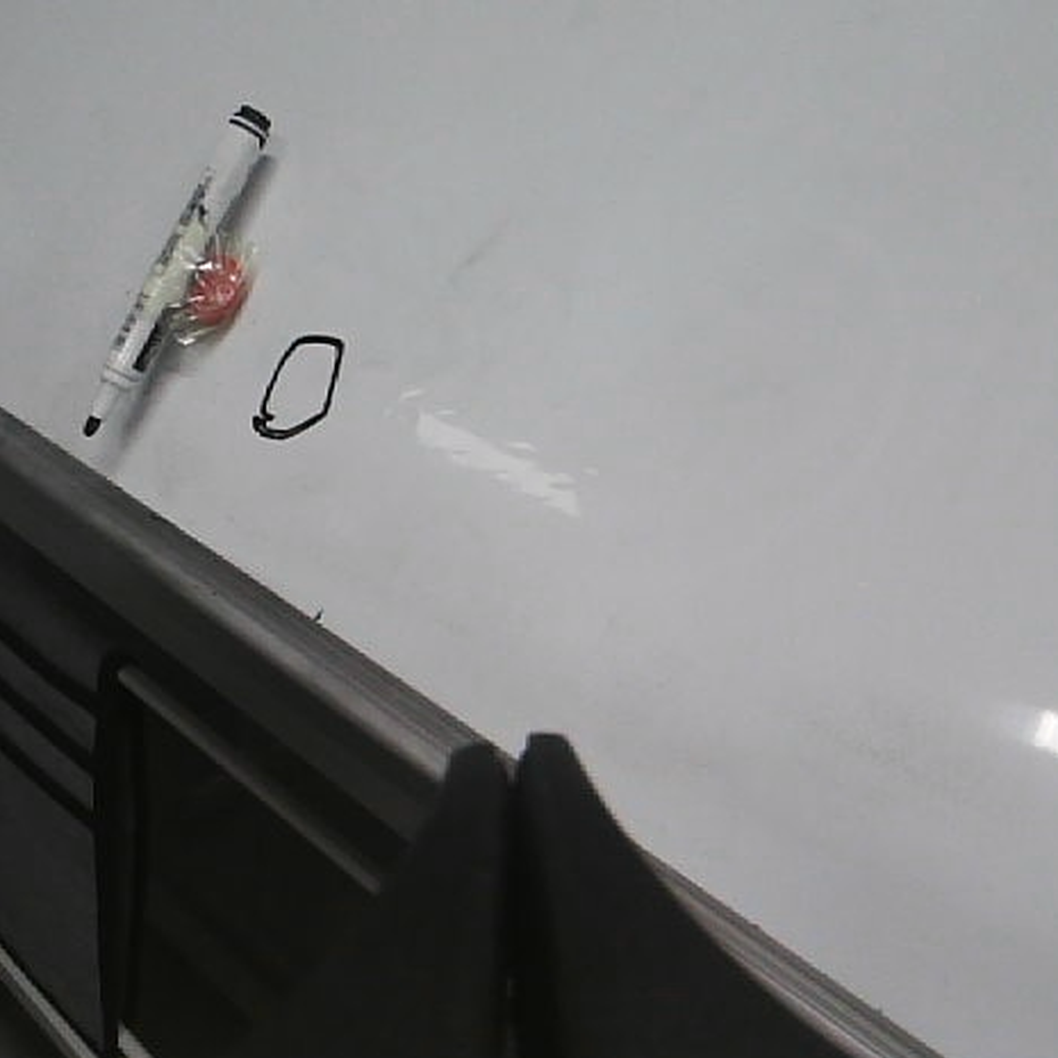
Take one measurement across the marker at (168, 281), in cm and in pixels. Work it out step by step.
Physical size ≈ 13.8 cm
Endpoints: (88, 436), (258, 111)
Size in the image = √((258 − 88)² + (436 − 111)²) = 367 px
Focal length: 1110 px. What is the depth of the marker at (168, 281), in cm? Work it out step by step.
Depth = focal length × physical size / size in the image = 1110 × 13.8 / 367 = 41.7 cm
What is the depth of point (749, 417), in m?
0.32
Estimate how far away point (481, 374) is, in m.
0.37
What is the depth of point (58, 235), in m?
0.49
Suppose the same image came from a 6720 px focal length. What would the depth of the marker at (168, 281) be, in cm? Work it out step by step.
Depth = focal length × physical size / size in the image = 6720 × 13.8 / 367 = 252.7 cm
